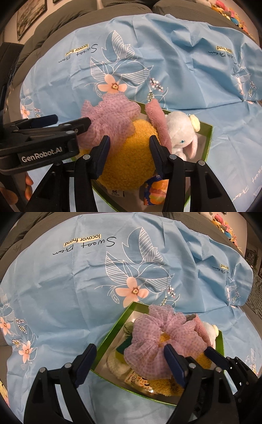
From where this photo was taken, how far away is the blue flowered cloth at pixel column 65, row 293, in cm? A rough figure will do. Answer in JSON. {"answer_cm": 22}
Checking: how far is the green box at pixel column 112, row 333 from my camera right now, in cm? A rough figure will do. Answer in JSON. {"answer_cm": 22}
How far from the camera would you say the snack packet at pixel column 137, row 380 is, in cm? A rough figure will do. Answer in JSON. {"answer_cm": 16}
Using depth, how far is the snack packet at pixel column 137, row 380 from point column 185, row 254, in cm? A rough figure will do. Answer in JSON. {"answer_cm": 34}
